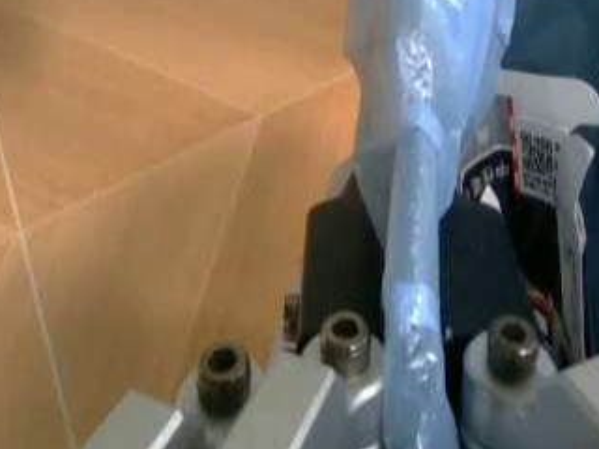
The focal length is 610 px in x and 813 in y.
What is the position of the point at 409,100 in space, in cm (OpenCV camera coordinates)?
(1.9, -1.6, 10.2)

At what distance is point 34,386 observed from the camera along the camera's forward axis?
44.3 cm

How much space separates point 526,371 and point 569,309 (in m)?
0.090

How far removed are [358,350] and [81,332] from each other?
15.90 inches

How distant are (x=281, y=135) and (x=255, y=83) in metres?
0.046

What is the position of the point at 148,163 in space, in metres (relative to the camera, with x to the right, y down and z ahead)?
(-0.122, -0.038, 0.505)

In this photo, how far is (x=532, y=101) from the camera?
156 millimetres

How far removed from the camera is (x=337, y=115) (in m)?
0.532

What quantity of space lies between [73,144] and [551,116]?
0.430m

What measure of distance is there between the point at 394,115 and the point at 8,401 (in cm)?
41.3

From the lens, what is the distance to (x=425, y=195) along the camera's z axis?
0.318 ft

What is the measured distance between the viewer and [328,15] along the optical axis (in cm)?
56.7

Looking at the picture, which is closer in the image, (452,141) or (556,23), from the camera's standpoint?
(452,141)

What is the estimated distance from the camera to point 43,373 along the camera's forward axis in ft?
1.465

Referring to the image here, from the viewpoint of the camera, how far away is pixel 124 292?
46.9cm

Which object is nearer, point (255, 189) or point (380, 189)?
point (380, 189)

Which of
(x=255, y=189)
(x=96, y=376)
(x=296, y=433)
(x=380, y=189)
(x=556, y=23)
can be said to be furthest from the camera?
(x=255, y=189)

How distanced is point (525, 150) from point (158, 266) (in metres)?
0.362

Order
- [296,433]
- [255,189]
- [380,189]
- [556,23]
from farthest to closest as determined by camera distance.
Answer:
[255,189] > [556,23] > [380,189] > [296,433]

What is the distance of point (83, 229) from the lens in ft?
1.582

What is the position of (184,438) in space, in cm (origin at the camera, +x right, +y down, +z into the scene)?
(-1.5, 2.2, 8.5)

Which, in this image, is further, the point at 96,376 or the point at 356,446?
the point at 96,376

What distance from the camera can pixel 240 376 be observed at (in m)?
0.094
